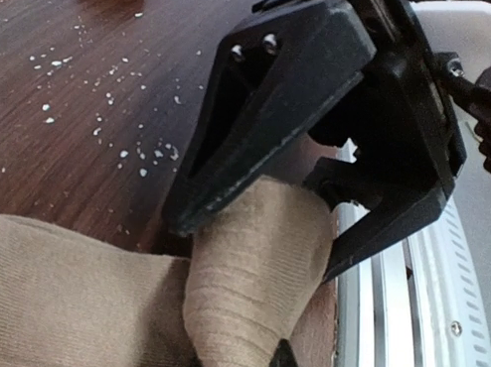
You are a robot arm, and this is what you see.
Someone directly behind the camera, looking where it looks, wants to face the plain tan ribbed fabric sock near (36, 316). Should they turn left or right?
A) right B) left
B
In the camera's view, shifting the gripper which way, left or right, would widen the sideways gap to the plain tan ribbed fabric sock near (36, 316)?
A) right B) left
A
